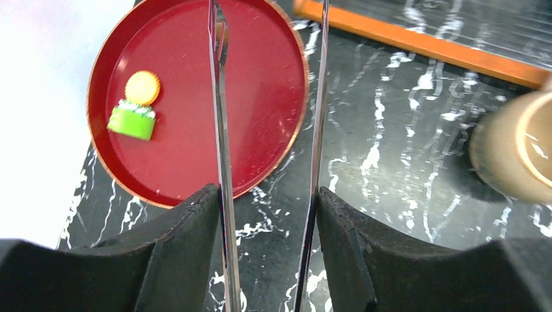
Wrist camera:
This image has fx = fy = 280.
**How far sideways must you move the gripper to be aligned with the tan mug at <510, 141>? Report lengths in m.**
0.200 m right.

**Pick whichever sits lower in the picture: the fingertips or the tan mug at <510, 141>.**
The fingertips.

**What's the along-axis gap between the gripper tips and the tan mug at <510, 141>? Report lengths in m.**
Around 0.076 m.

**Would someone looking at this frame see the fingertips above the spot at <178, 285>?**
Yes.

